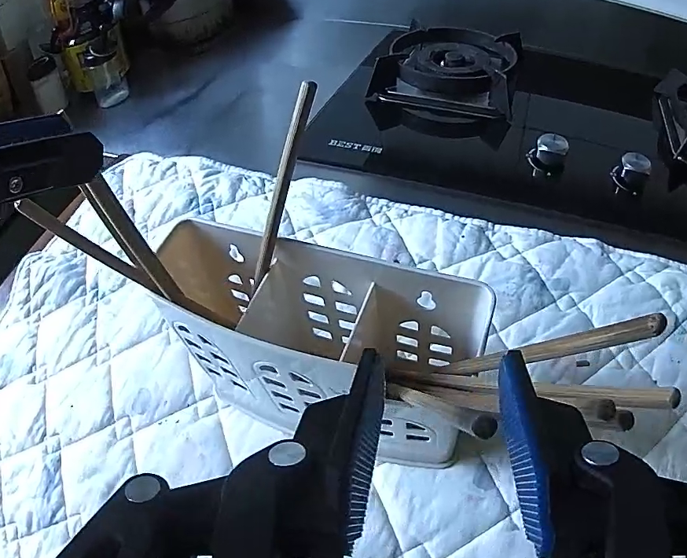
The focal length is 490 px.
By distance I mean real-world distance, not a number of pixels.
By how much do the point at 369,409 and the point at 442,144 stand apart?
0.529 metres

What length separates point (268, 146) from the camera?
616 mm

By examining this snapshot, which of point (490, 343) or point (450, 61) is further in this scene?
point (450, 61)

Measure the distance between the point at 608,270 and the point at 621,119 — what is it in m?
0.345

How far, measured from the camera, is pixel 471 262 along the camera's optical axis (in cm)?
42.7

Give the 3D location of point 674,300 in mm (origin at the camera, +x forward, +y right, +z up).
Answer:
(369, 300, -25)

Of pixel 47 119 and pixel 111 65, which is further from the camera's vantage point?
pixel 111 65

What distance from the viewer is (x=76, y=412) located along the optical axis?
36.8 centimetres

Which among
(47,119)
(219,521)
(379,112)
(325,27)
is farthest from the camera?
(325,27)

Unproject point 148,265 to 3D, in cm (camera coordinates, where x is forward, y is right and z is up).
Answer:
(25.9, -11.1, 0.6)

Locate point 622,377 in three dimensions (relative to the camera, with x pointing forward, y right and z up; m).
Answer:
(0.335, 0.219, -0.084)

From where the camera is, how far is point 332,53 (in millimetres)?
780

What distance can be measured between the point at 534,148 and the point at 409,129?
16.6 centimetres

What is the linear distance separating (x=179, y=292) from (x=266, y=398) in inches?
3.48

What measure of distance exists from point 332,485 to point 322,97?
0.674 metres

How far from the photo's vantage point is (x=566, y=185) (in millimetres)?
519

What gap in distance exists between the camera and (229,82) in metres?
0.751

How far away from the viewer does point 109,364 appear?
0.401 meters

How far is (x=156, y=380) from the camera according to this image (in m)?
0.384

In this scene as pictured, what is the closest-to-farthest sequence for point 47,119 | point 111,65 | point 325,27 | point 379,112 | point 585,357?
1. point 47,119
2. point 585,357
3. point 379,112
4. point 111,65
5. point 325,27

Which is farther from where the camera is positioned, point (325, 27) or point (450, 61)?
point (325, 27)

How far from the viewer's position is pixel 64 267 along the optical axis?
0.470m

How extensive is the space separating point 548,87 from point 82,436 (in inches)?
29.86
